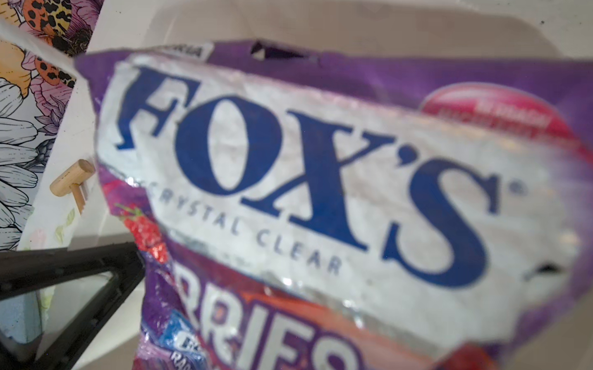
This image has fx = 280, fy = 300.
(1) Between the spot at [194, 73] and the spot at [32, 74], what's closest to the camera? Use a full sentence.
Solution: Between the spot at [194, 73] and the spot at [32, 74], the one more in the foreground is the spot at [194, 73].
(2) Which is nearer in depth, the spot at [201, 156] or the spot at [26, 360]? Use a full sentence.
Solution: For the spot at [201, 156] versus the spot at [26, 360], closer to the camera is the spot at [201, 156].
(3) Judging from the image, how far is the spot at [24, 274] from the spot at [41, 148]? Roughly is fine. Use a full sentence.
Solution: The segment joining the spot at [24, 274] and the spot at [41, 148] has a length of 62 centimetres.
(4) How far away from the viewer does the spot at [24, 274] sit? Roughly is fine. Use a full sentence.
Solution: Relative to the camera, the spot at [24, 274] sits at a depth of 9 centimetres.
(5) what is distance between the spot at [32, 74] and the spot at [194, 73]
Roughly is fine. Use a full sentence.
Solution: Between the spot at [32, 74] and the spot at [194, 73], the distance is 67 centimetres.
